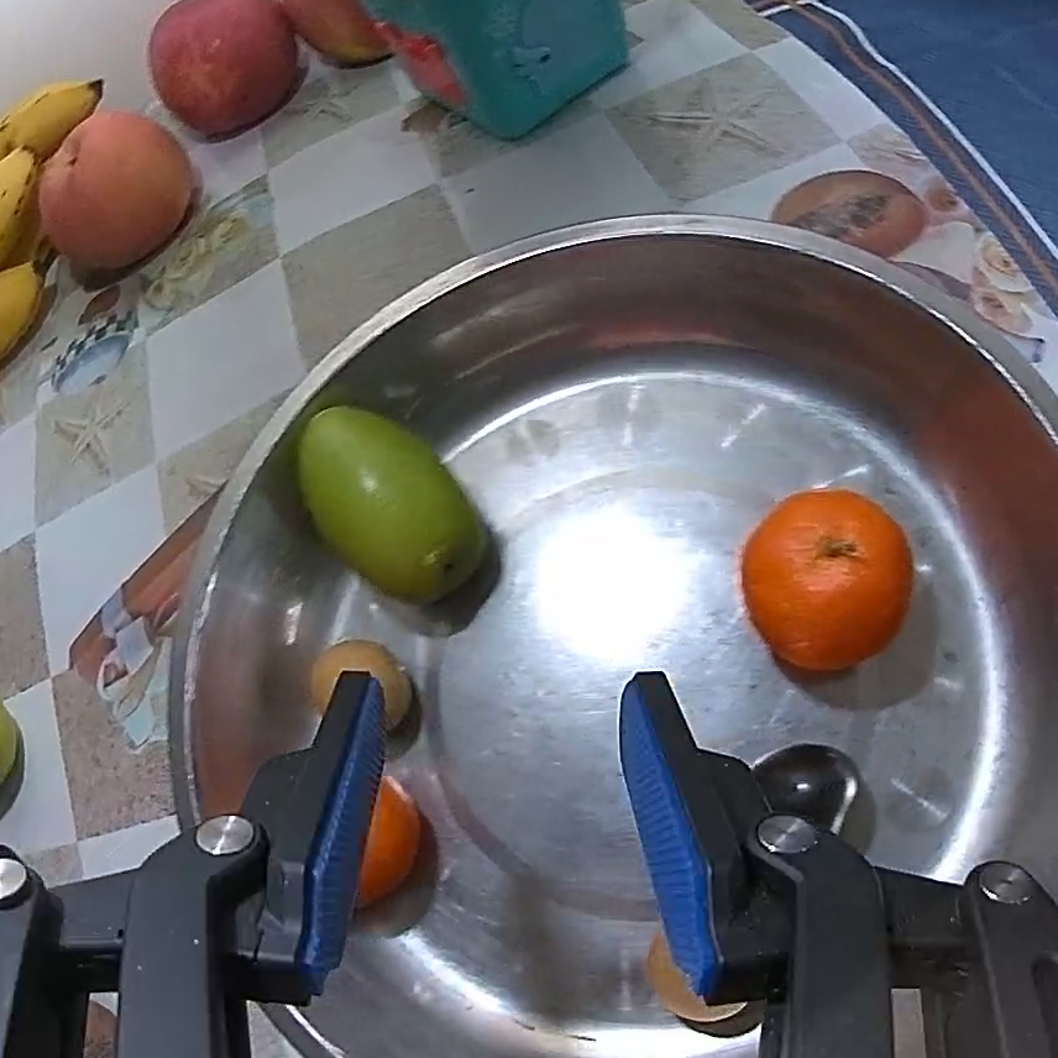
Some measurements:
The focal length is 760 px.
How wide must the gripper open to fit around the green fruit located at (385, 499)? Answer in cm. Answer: About 3.5cm.
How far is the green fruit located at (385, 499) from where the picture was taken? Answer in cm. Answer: About 18.3cm.
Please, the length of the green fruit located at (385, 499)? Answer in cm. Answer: About 5.8cm.
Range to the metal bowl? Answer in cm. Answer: About 20.8cm.
